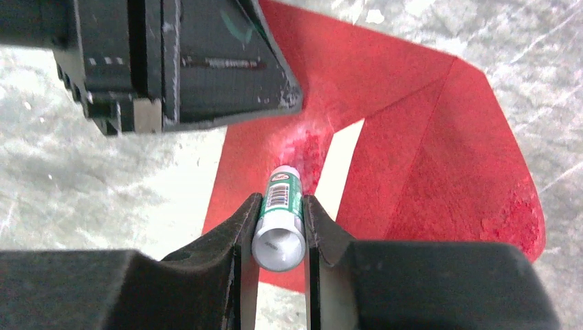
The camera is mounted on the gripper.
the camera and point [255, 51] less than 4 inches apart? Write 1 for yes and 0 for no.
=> 0
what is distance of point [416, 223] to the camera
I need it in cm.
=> The camera is 17.7 centimetres from point [416, 223].
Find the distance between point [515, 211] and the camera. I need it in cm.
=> The depth is 16.3 centimetres.
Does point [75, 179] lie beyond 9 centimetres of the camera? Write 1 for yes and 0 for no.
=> 1
